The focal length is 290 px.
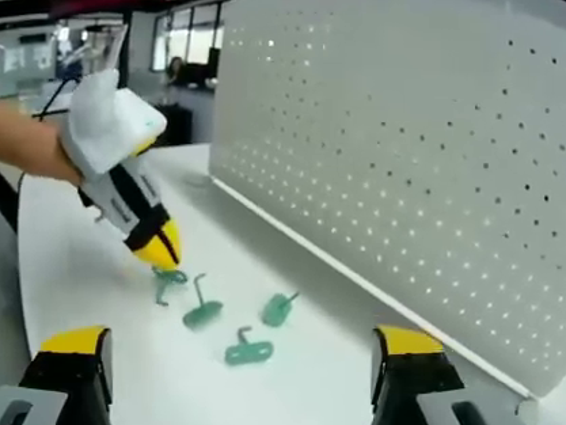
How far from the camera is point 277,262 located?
15.22 inches

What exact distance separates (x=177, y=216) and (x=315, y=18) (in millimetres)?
363

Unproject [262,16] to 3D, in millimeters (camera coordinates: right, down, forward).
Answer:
(-22, -312, 384)

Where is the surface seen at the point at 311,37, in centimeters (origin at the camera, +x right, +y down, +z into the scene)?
(4.6, -23.5, 33.7)

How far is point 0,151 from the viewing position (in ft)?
0.543

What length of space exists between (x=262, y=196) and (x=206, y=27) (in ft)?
16.578

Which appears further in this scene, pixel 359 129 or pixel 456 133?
pixel 359 129

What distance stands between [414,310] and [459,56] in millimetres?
293

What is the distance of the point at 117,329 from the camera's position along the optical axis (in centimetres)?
22.7

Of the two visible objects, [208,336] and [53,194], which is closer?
[208,336]

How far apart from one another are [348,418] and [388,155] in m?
0.273

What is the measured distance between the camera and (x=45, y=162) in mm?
187

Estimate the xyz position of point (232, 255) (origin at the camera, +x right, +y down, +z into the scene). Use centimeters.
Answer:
(-6.6, 5.9, 37.9)

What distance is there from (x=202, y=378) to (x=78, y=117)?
236mm

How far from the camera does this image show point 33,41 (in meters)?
3.012

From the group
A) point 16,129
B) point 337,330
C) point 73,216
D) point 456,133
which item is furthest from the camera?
point 73,216

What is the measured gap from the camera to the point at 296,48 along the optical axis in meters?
0.360

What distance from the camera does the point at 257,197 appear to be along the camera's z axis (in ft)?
1.614

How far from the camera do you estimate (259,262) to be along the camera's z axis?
378 millimetres

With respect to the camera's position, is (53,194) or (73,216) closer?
(73,216)

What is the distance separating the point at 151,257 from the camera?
258 mm

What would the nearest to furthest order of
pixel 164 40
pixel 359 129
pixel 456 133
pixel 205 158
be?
pixel 456 133 < pixel 359 129 < pixel 205 158 < pixel 164 40

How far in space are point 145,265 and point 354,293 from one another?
10.45 inches
